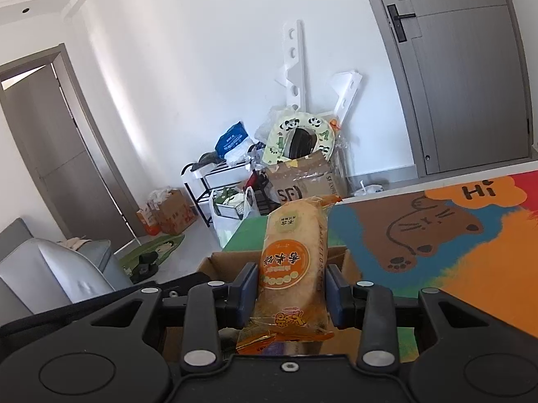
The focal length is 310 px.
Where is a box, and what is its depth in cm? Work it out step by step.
Location: (307, 176)
Edge pixels: (273, 191), (336, 172)
Apparent span = sqrt((336 - 273)^2 + (191 - 172)^2) = 66 px
Actual span: about 40.1 cm
Distance from the camera = focal length * actual span / apparent span = 310 * 40.1 / 66 = 188.3 cm
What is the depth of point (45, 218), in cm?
174.4
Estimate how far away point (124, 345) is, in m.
0.06
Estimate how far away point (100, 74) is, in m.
2.16
